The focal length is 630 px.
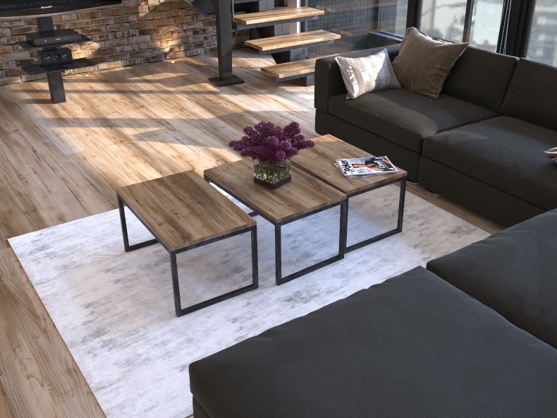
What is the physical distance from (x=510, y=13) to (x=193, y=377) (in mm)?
3600

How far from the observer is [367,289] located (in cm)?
226

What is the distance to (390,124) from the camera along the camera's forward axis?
383 centimetres

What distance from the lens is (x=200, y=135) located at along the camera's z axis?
4610 mm

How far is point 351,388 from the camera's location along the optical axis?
1774 mm

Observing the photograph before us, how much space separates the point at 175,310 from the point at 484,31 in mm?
3263

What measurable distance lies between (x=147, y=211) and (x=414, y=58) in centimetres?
233

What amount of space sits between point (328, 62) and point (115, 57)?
2.88m

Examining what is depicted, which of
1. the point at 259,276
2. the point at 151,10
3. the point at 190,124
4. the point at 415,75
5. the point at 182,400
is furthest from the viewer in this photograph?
the point at 151,10

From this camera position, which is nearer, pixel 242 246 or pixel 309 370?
pixel 309 370

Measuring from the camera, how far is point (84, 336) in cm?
258

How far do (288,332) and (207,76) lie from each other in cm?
438

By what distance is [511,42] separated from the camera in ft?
14.4

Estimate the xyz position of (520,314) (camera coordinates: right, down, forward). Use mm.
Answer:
(827, 360, 2121)

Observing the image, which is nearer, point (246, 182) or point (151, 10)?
point (246, 182)

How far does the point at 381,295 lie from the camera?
2.20 metres

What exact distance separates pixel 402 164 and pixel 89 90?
3.15 m

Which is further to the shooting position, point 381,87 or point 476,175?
point 381,87

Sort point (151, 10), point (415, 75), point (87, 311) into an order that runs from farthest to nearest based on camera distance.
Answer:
point (151, 10)
point (415, 75)
point (87, 311)

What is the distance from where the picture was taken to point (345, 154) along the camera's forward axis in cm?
335

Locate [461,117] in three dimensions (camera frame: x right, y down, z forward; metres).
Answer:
(1.14, -0.57, 3.87)

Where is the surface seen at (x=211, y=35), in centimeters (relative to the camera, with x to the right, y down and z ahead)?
(-72, -187, 674)

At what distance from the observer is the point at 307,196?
2912 millimetres
